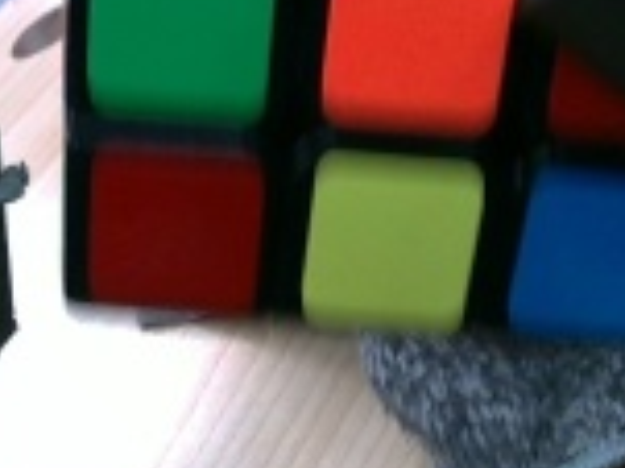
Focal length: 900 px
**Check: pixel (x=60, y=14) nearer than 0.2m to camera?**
No.

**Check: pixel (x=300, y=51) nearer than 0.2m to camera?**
Yes.

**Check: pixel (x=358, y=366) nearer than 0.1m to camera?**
No.

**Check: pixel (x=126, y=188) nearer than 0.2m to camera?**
Yes.

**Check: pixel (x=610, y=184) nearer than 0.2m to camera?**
Yes.

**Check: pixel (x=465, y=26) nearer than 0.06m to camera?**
No.

